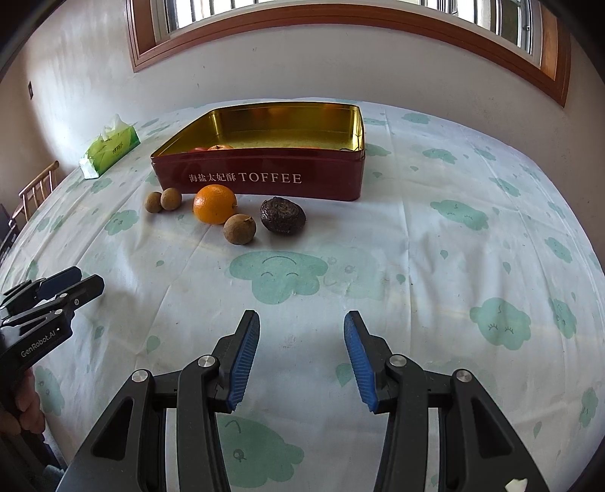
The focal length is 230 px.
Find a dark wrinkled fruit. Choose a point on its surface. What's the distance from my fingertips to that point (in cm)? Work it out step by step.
Where the fingertips would meet: at (304, 321), depth ≈ 12.9 cm
Dark wrinkled fruit: at (282, 216), depth ≈ 17.3 cm
Ahead = object depth − fingertip depth = 17.3 − 12.9 = 4.4 cm
Right of the fingertips ≈ -1.6 cm
Down from the fingertips ≈ -6.7 cm
Total distance = √(ahead² + right² + down²) = √(4.4² + (-1.6)² + (-6.7)²) = 8.2 cm
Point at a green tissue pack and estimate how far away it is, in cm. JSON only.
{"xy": [118, 137], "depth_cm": 33.0}
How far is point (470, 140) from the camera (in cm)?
34.7
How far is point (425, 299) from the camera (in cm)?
14.5
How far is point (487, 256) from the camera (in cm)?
16.5
